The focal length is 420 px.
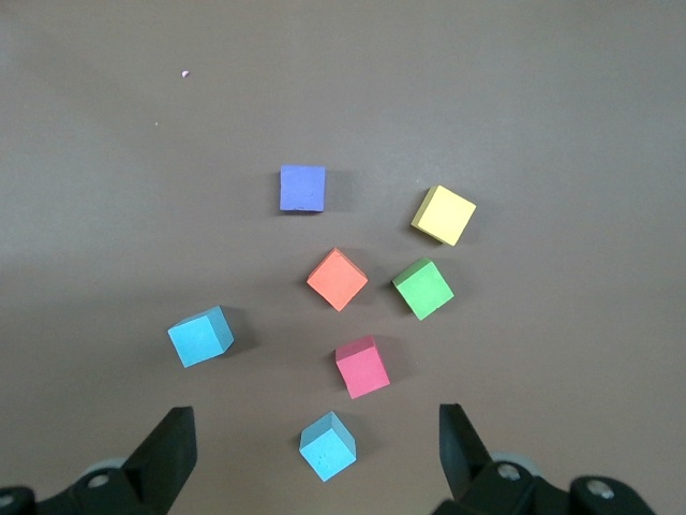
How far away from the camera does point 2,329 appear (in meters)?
0.628

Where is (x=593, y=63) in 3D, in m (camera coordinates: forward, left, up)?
(0.589, -0.355, 0.280)

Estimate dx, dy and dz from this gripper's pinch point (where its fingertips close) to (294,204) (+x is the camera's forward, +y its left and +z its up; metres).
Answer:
(0.393, 0.058, 0.133)

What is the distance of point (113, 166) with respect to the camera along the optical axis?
0.606 m

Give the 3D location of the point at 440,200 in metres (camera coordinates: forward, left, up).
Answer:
(0.554, -0.126, 0.079)

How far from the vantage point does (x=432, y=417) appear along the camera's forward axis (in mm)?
647

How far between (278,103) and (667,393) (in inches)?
29.25

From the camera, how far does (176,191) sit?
2.001 feet

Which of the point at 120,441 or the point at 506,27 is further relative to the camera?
the point at 120,441

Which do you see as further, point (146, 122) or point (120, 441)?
point (120, 441)

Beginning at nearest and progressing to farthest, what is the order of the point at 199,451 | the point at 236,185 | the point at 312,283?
1. the point at 312,283
2. the point at 236,185
3. the point at 199,451

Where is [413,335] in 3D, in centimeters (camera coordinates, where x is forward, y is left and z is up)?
(63.4, -10.4, -11.6)

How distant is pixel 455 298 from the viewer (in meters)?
0.628

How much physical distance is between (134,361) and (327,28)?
0.571 metres

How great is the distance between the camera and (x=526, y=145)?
23.72 inches

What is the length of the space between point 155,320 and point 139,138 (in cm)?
27.0

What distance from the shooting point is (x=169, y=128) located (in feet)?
1.968

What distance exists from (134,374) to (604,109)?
806 millimetres

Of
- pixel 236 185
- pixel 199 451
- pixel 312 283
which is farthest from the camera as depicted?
pixel 199 451

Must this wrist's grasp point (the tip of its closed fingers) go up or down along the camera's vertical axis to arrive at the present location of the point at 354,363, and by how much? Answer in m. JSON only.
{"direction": "down", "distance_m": 0.084}

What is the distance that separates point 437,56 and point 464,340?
1.378 ft

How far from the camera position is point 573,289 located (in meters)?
0.626

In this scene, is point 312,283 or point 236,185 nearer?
point 312,283

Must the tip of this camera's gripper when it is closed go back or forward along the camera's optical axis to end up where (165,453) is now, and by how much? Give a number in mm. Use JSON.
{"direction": "back", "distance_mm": 40}

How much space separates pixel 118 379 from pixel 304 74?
539 mm

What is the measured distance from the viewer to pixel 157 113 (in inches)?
23.51

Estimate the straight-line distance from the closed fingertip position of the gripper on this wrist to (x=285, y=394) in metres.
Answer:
0.509
